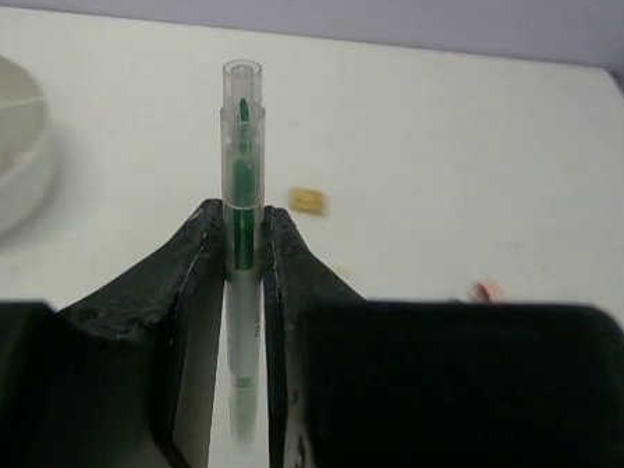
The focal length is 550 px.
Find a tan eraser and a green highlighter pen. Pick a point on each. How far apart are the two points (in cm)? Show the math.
Tan eraser: at (311, 201), depth ≈ 54.8 cm
Green highlighter pen: at (240, 185), depth ≈ 12.2 cm
Gap across the image ≈ 6.3 cm
Depth gap = 54.8 - 12.2 = 42.6 cm
Total distance = √(gap across the image² + depth gap²) = √(6.3² + 42.6²) = 43.1 cm
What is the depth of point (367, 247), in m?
0.543
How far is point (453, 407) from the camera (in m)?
0.030
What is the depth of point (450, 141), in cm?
65.8
